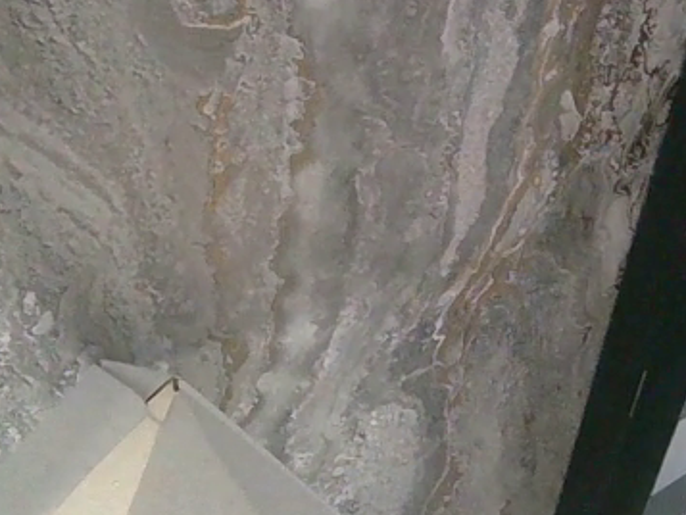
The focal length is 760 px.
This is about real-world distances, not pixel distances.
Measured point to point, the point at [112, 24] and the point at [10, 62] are 1.8cm apart.
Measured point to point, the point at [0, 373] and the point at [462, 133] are 11.9cm apart.
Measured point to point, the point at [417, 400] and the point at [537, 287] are 5.4cm apart.
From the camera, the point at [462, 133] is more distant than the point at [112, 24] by 5.5cm.
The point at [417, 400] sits 23.7cm from the camera.
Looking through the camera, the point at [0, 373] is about 15.8cm away.
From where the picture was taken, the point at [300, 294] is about 19.1cm away.
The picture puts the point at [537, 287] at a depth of 24.4cm.
